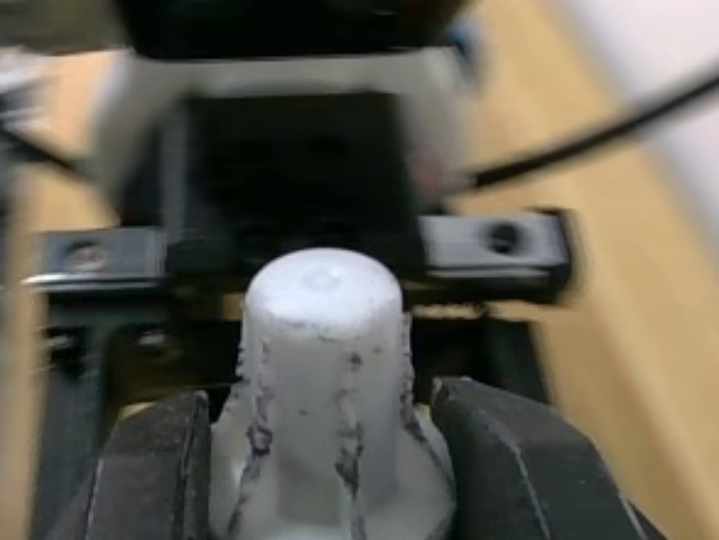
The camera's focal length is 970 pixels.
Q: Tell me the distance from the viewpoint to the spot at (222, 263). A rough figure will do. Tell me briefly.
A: Somewhere near 13 cm.
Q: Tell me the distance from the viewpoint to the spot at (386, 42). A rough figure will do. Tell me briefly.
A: Somewhere near 12 cm.
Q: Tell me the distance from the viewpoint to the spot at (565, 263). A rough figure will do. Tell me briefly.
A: Somewhere near 15 cm.
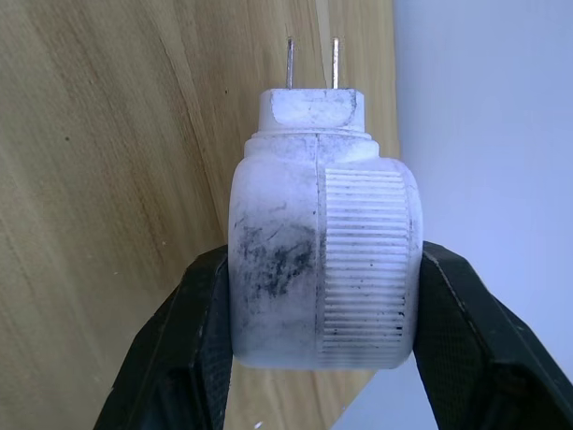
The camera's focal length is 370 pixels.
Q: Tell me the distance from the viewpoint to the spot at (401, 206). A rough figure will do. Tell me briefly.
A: Somewhere near 8 cm.
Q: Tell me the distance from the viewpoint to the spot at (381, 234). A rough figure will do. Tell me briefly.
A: Somewhere near 8 cm.
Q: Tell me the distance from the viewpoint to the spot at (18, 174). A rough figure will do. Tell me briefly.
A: Somewhere near 8 cm.
